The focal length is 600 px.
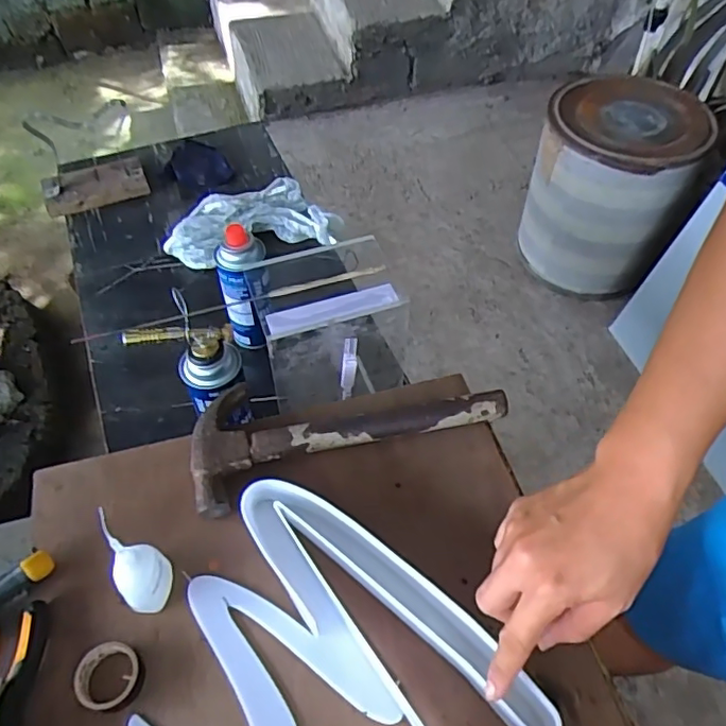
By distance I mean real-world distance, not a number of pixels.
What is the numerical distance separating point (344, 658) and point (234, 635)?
8.7 cm

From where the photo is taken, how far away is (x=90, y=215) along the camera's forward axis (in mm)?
1039

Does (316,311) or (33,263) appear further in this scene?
(33,263)

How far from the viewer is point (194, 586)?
48.7 centimetres

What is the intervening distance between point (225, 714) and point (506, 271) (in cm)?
155.5

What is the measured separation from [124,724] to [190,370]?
0.336 m

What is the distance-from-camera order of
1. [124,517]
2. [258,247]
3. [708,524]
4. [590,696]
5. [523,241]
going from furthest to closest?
[523,241] > [258,247] > [708,524] > [124,517] > [590,696]

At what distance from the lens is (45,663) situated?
45.0cm

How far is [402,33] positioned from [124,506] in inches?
83.44

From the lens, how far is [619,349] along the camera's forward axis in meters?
1.569

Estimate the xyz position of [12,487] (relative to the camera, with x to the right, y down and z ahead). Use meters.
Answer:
(-0.728, 0.259, 1.241)

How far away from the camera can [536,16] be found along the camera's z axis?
2.244 m

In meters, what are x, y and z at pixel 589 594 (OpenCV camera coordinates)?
(0.140, 0.143, 0.369)

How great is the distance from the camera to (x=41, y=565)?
1.519 feet

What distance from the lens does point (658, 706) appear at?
1.109 meters

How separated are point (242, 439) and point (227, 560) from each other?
0.343ft

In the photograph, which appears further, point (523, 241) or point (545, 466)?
point (523, 241)

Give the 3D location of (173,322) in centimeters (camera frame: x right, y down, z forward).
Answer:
(-19.4, -4.2, 61.2)

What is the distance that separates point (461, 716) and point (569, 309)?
1.422 metres

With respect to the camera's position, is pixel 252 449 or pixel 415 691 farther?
pixel 252 449

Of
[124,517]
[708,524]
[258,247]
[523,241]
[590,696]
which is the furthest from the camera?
[523,241]

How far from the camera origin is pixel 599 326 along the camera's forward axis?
1629 millimetres

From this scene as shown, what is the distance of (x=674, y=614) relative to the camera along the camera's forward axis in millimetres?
630
